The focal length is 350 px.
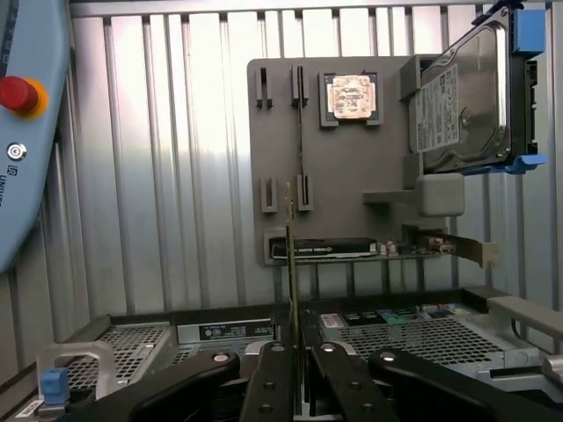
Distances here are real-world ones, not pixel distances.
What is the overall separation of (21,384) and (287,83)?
1.094 feet

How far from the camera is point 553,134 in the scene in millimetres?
386

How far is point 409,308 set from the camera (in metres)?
0.363

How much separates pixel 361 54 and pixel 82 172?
32.2cm

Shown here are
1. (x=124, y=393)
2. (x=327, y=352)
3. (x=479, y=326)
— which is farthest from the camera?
(x=479, y=326)

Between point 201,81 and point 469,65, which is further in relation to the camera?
point 201,81

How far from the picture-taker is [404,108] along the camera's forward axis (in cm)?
36.5

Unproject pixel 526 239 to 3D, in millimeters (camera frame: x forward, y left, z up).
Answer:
(390, -280, -28)

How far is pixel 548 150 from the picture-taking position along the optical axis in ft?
1.269

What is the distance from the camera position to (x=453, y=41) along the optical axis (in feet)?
1.230

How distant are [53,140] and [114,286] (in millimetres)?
157

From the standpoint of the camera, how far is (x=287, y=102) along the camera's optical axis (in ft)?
1.178

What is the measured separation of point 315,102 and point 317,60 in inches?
1.76

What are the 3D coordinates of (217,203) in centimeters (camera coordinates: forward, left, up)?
(36.8, 6.7, 1.3)

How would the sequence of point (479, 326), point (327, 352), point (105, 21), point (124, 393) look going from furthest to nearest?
1. point (105, 21)
2. point (479, 326)
3. point (327, 352)
4. point (124, 393)

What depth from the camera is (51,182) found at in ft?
1.175

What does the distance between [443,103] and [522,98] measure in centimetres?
7.3

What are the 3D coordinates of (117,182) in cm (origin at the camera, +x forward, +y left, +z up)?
(36.2, 17.1, 3.5)

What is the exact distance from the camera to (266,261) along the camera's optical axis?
33.1 cm

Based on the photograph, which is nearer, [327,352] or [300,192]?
[327,352]

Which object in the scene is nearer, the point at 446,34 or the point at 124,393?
the point at 124,393

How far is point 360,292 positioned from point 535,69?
251 millimetres

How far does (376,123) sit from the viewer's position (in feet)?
1.161
